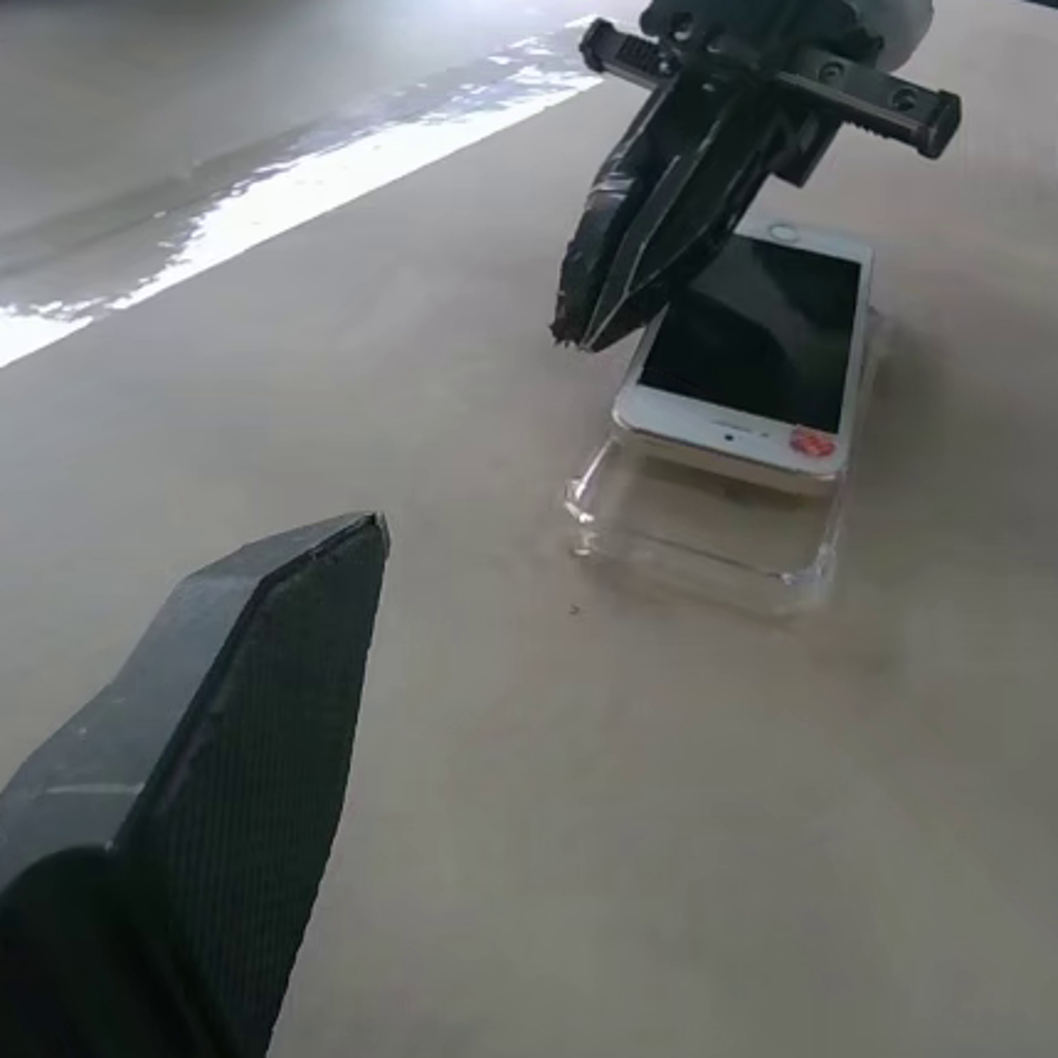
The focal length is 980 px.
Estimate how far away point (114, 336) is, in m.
0.243
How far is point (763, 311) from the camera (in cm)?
25.5
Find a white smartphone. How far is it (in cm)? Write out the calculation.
Pixel: (741, 388)
Endpoints: (653, 323), (859, 374)
Span in pixels = √((859 - 653)² + (374 - 323)²) = 212 px
Actual span ≈ 5.3 cm
Depth = focal length · actual span / span in pixels = 980 · 5.3 / 212 = 24.5 cm
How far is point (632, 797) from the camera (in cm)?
16.4
